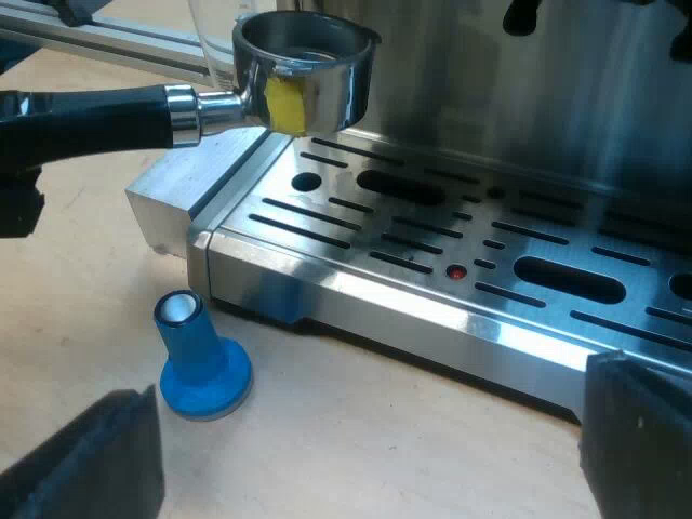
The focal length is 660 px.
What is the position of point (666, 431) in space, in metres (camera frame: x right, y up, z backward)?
(0.039, -0.020, -0.084)

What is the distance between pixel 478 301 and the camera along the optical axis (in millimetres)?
338

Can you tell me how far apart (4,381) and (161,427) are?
106 mm

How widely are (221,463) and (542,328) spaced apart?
0.179m

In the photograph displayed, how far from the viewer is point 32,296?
43.7cm

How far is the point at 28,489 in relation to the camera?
0.072 meters

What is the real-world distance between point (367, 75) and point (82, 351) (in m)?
0.248

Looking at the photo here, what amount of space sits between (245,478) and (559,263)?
7.82 inches

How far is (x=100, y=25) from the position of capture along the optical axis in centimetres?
63.6

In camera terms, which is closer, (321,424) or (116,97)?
(116,97)

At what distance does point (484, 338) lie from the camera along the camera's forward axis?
32.7 centimetres

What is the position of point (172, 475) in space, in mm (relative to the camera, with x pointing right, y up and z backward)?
(-95, -106, -345)

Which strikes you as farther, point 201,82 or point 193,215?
point 201,82

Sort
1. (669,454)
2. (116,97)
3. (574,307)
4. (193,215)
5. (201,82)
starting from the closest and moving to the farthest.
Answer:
(669,454)
(116,97)
(574,307)
(193,215)
(201,82)

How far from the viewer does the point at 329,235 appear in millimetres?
377

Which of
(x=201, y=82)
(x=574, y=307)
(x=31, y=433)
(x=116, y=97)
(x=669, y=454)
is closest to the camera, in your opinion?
(x=669, y=454)

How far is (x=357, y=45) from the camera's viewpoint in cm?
29.4

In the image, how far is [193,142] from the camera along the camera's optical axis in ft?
0.915

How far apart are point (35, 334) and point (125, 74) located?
307 mm

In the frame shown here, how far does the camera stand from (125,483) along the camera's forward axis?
0.302 ft

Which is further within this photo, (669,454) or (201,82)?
(201,82)

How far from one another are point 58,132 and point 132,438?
0.196 m

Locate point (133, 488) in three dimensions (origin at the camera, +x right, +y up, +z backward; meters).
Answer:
(-0.032, -0.031, -0.095)
